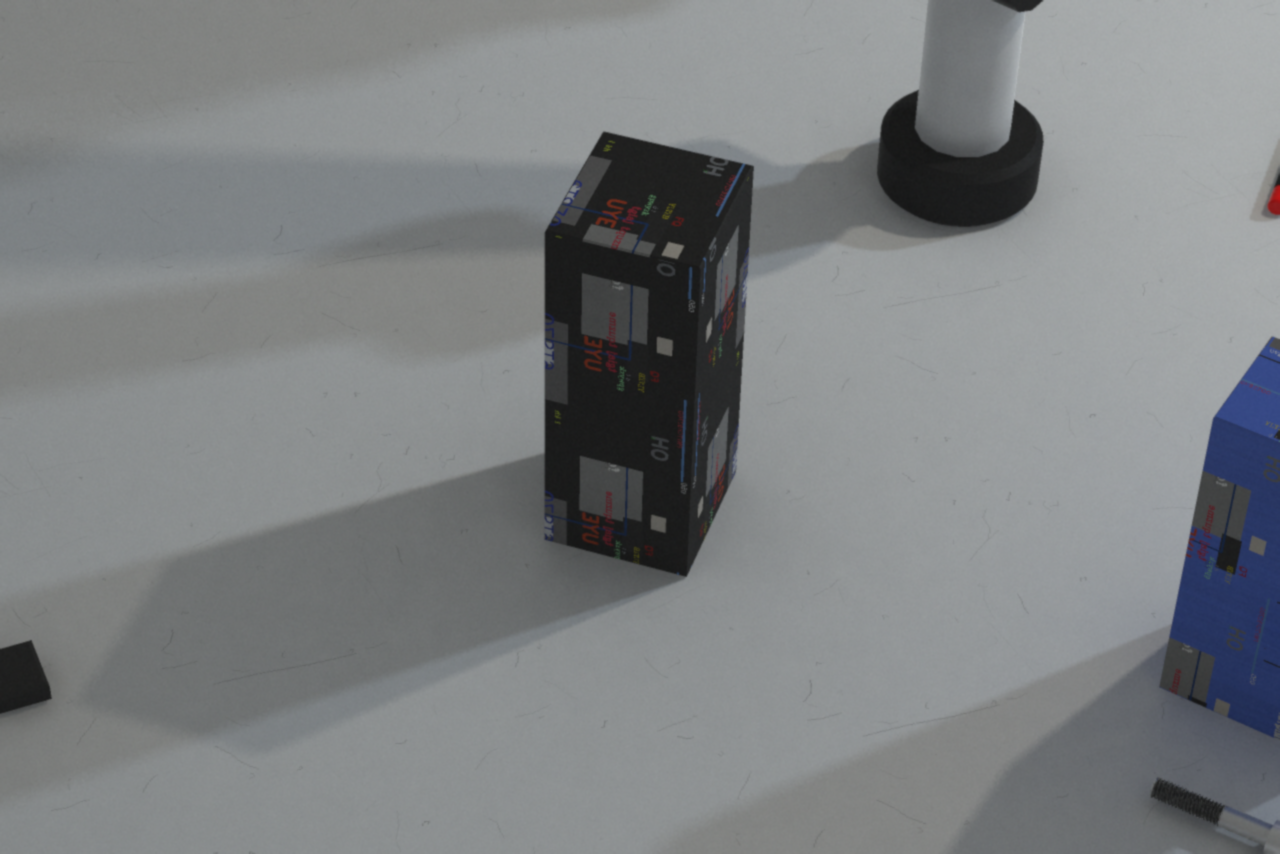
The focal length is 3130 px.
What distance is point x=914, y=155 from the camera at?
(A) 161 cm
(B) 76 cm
(A)
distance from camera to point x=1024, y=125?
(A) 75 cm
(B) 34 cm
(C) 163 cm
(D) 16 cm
(C)
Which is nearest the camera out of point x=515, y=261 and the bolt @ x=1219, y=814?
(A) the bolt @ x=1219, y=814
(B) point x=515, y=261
(A)
